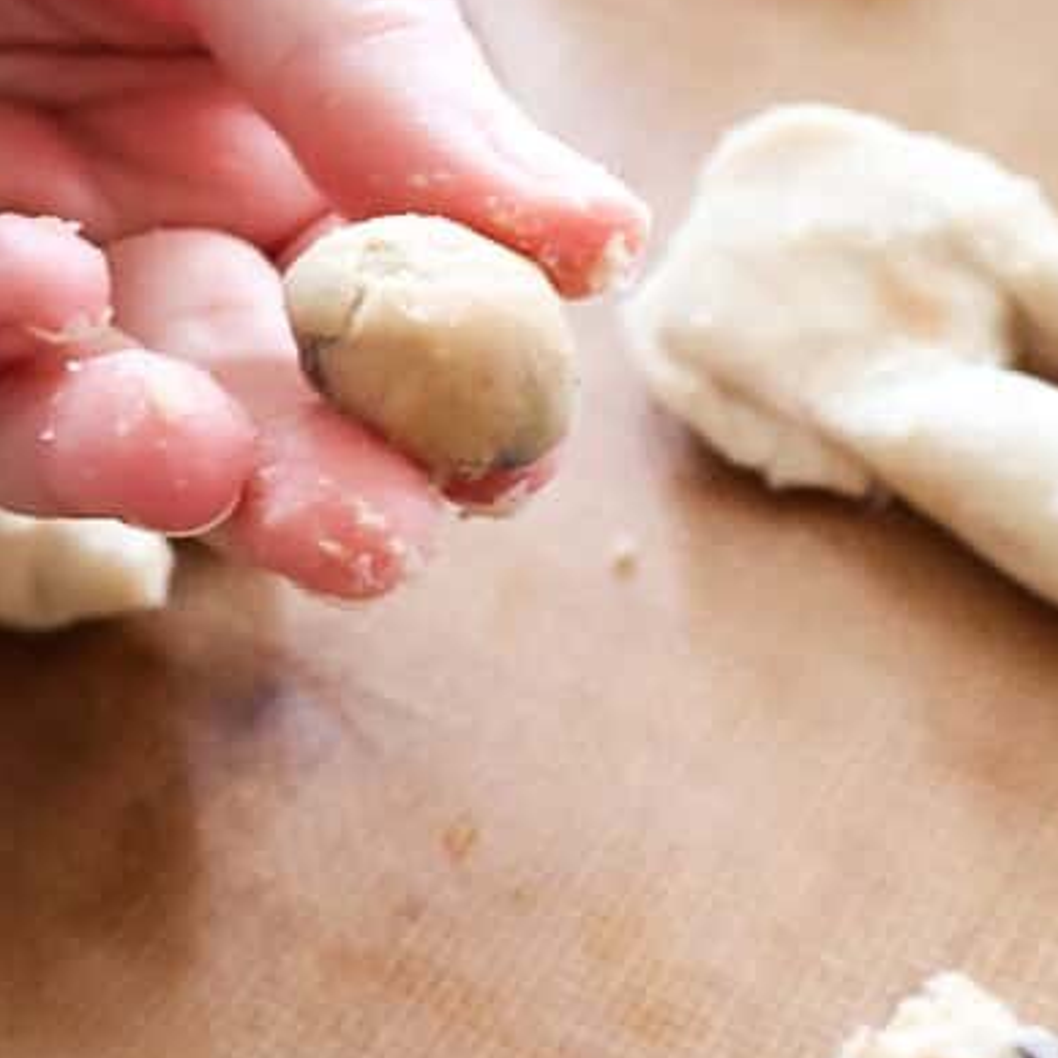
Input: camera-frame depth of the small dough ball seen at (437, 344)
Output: 28.4 centimetres
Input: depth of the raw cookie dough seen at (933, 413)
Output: 37.0 centimetres
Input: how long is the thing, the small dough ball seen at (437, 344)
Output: 2.3 centimetres
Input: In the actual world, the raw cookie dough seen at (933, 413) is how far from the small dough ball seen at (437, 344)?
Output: 9.6 centimetres
